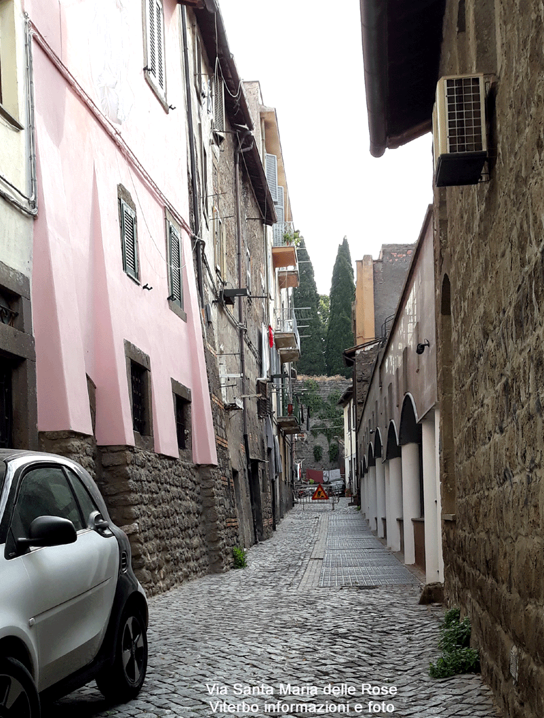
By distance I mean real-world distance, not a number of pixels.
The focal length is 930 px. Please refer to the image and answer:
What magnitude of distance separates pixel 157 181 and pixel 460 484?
942cm

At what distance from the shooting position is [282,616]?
10133 millimetres

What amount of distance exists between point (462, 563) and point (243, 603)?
4517 millimetres

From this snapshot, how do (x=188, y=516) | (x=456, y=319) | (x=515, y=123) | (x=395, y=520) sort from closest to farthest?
(x=515, y=123), (x=456, y=319), (x=188, y=516), (x=395, y=520)

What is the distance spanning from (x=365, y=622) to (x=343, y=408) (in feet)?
207

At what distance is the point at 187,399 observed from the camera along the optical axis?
1668 cm

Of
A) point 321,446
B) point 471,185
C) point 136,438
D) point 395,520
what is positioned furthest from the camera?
point 321,446

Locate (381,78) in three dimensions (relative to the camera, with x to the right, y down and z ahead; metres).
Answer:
(1.12, -2.86, 9.47)

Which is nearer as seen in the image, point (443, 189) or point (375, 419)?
point (443, 189)

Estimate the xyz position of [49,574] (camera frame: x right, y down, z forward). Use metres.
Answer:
(-1.16, 1.13, 4.84)

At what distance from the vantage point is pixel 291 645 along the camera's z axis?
8164 millimetres

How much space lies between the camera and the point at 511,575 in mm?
4953

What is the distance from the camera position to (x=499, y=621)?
5.39 meters

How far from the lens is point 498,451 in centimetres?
551

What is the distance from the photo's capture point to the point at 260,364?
2985cm

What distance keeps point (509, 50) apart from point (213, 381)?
1456 cm

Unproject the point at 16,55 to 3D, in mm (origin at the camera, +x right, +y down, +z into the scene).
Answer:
(-2738, -3254, 9962)

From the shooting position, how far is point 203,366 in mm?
17599

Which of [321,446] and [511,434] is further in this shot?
[321,446]

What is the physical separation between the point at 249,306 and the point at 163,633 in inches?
732

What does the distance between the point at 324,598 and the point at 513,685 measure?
719cm

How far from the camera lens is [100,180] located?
41.5 ft

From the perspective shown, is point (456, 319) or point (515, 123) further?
point (456, 319)
